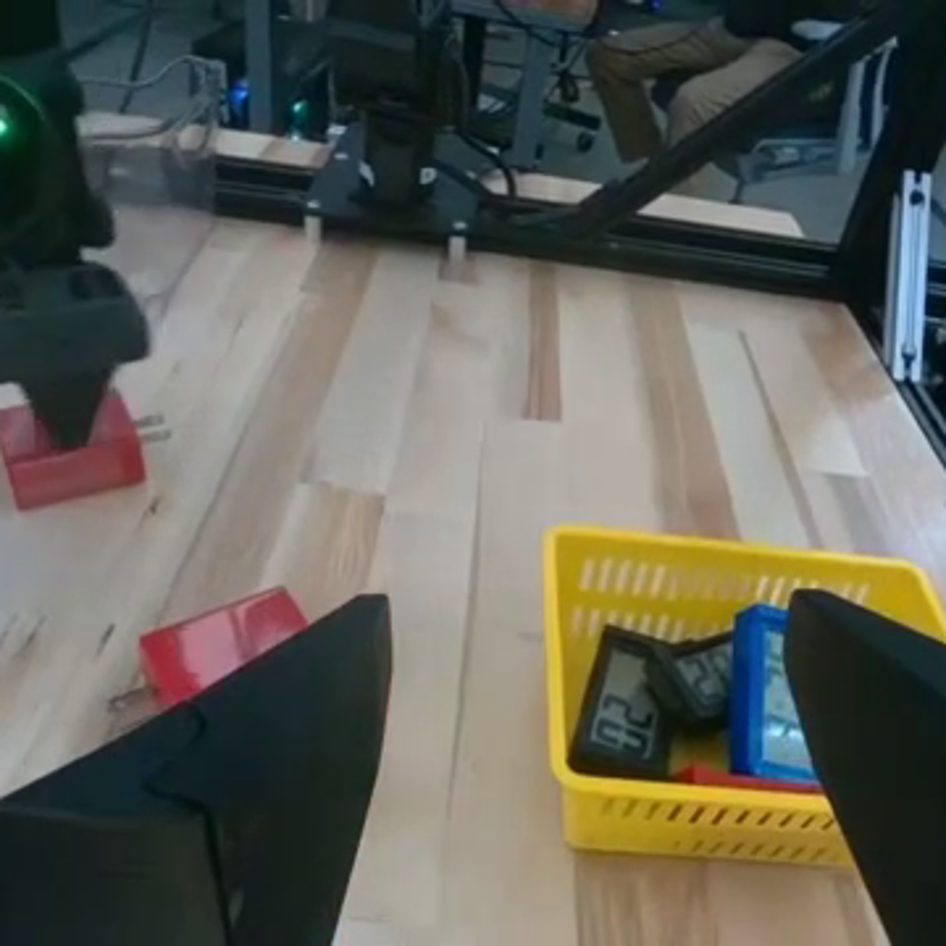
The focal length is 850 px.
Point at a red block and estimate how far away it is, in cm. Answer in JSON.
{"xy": [193, 653], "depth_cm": 29.8}
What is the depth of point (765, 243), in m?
0.709
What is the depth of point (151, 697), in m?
0.314
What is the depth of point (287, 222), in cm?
65.0
